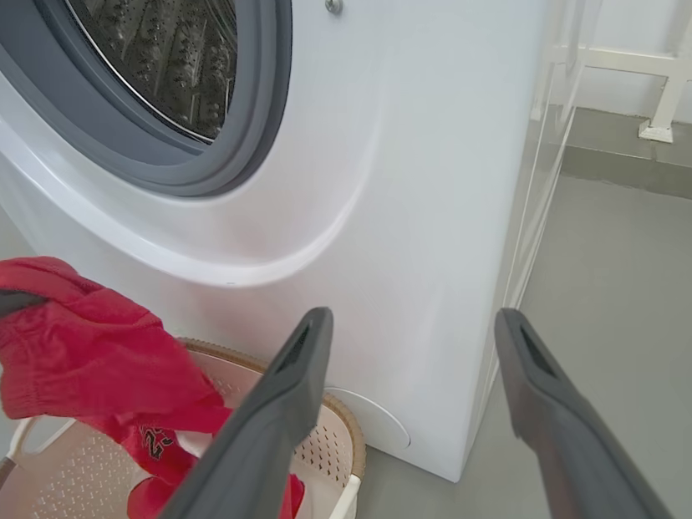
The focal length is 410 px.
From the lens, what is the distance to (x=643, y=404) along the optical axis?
1.508 ft

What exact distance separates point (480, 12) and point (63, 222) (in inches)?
18.34

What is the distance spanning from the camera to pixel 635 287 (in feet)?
1.966

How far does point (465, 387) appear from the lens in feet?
0.929

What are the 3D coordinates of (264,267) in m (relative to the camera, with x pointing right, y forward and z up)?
(-0.065, 0.338, -0.006)

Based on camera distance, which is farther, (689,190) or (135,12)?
(689,190)

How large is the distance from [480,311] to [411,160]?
98mm

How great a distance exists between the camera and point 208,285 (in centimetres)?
37.8

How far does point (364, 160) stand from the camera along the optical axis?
0.723ft

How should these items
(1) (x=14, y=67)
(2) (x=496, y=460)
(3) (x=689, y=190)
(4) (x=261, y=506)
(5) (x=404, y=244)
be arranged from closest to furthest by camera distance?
(4) (x=261, y=506) → (5) (x=404, y=244) → (1) (x=14, y=67) → (2) (x=496, y=460) → (3) (x=689, y=190)

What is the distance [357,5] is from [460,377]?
231 millimetres

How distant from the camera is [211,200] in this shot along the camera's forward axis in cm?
33.4

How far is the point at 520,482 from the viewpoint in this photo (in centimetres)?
41.4

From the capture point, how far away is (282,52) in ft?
0.702

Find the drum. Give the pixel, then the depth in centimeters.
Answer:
(150, 37), 50.7 centimeters

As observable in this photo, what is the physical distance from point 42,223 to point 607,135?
0.983 m

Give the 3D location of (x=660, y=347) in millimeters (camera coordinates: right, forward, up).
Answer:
(431, 516, -122)

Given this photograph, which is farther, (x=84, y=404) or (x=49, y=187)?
(x=49, y=187)
